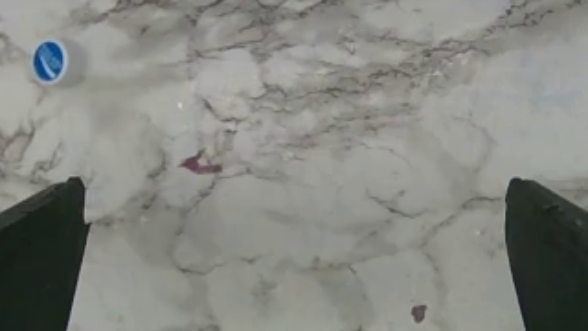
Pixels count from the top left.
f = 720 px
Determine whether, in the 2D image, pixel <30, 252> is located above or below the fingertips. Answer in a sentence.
Pixel <30, 252> appears below the fingertips in the 2D image.
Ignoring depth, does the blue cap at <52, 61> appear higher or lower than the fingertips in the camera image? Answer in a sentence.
In the camera image, the blue cap at <52, 61> appears higher than the fingertips.
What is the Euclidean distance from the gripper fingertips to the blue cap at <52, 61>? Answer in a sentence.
The blue cap at <52, 61> sits 33.5 centimetres from the gripper's fingertips.
